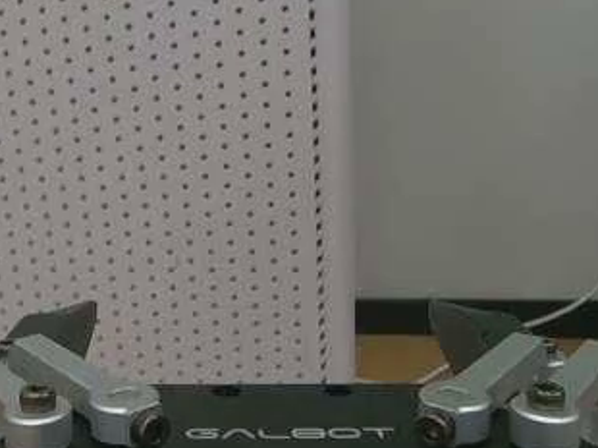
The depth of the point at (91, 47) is 22 inches.
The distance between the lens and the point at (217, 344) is 26 inches.
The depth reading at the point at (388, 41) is 42 inches.
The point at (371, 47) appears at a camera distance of 42 inches.
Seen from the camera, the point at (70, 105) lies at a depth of 23 inches.
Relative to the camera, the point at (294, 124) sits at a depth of 23 inches.
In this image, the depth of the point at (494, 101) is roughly 43 inches.
